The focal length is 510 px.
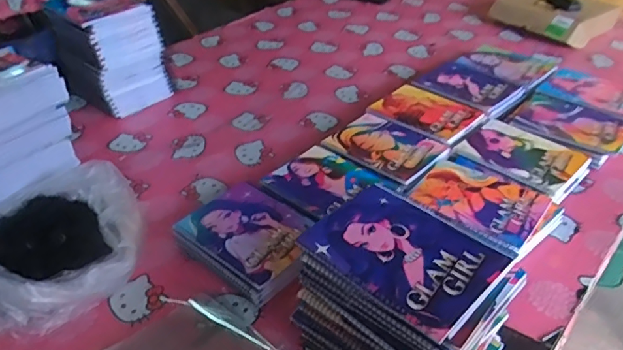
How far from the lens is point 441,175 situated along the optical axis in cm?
91.5

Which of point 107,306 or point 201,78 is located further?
point 201,78

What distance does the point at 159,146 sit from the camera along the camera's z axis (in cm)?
109.1

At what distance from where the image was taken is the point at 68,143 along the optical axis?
2.959 feet

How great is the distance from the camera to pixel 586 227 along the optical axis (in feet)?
2.798

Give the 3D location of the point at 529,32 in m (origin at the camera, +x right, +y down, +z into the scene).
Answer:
(0.683, -0.444, 1.597)

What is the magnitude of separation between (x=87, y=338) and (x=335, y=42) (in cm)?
113.6

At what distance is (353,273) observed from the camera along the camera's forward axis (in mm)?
551

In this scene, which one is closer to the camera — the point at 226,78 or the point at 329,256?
the point at 329,256

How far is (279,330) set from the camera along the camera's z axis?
0.690m

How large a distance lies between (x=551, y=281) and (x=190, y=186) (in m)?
0.641

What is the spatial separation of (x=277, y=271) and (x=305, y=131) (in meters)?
0.455

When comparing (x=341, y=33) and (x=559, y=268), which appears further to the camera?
(x=341, y=33)

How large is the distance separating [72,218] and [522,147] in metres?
0.807

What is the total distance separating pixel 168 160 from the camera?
3.447ft

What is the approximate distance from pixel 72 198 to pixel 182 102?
0.484m

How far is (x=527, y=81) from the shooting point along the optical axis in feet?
3.999

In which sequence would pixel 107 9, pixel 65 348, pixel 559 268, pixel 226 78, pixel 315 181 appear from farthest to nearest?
1. pixel 226 78
2. pixel 107 9
3. pixel 315 181
4. pixel 559 268
5. pixel 65 348

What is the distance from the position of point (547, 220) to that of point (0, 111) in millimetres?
890

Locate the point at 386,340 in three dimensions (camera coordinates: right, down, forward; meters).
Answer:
(0.080, 0.178, 0.548)

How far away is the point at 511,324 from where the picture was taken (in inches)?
27.41

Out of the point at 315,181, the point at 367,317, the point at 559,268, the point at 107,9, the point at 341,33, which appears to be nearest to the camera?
the point at 367,317

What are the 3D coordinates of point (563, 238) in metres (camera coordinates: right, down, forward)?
(0.419, 0.105, 0.848)
